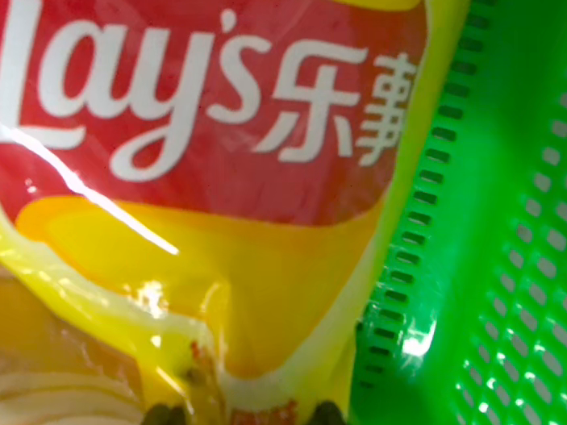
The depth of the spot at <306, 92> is 8.0 centimetres.
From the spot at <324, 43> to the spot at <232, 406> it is 5.3 centimetres.
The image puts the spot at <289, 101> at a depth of 8.0 centimetres.
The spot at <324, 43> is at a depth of 7.9 centimetres.
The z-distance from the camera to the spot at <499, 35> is 15.9 centimetres.
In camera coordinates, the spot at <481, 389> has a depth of 17.2 centimetres.
